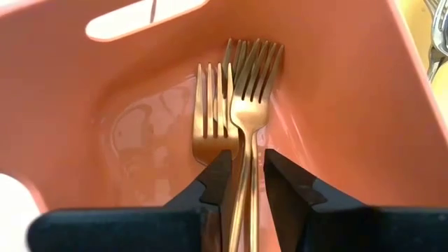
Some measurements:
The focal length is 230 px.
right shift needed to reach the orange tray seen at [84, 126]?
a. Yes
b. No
b.
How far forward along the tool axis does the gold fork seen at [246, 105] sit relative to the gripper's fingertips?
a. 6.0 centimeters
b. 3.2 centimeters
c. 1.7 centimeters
b.
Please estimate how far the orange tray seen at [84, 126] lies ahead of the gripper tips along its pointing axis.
1.2 centimeters
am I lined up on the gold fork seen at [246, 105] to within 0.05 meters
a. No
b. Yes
b.
